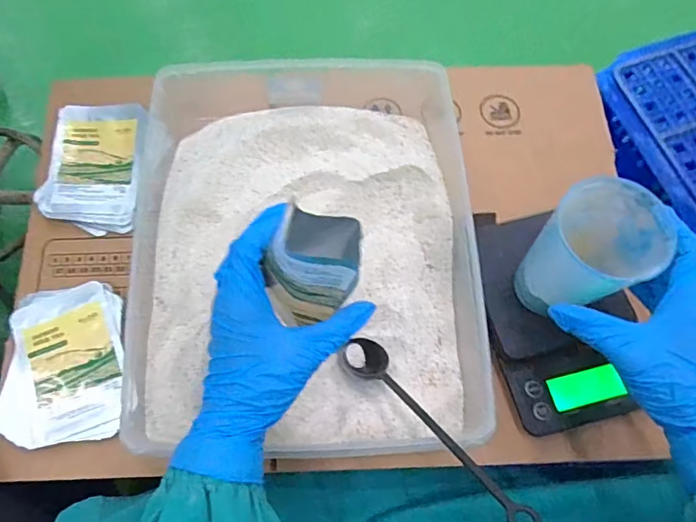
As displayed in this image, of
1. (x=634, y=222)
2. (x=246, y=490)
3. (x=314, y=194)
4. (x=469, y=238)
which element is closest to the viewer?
(x=246, y=490)

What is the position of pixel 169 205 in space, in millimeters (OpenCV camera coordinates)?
(-170, -52, 485)

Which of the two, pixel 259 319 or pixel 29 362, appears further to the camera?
pixel 29 362

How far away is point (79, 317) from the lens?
0.459 metres

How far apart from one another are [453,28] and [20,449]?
1.643 metres

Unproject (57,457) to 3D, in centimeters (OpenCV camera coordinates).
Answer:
(-25.6, 17.2, 43.0)

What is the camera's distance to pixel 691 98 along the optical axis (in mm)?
647

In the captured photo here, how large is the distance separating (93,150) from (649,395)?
543 mm

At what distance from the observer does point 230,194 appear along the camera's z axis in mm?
506

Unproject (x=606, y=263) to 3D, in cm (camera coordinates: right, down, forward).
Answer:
(20.4, 0.3, 42.6)

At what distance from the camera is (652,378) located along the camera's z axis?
352mm

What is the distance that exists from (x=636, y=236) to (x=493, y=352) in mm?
144

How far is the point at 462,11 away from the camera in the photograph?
5.405 ft

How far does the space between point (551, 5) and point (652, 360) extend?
5.314 ft

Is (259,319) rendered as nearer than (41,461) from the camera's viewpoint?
Yes

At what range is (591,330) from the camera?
14.65 inches

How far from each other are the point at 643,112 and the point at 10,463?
29.35 inches

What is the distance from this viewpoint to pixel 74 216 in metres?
0.505

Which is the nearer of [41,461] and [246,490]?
[246,490]

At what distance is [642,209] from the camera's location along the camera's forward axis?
399 mm

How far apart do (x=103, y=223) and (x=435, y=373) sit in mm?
350

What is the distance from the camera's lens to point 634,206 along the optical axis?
40.2 cm

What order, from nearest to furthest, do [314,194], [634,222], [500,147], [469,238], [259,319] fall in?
[259,319] < [634,222] < [469,238] < [314,194] < [500,147]
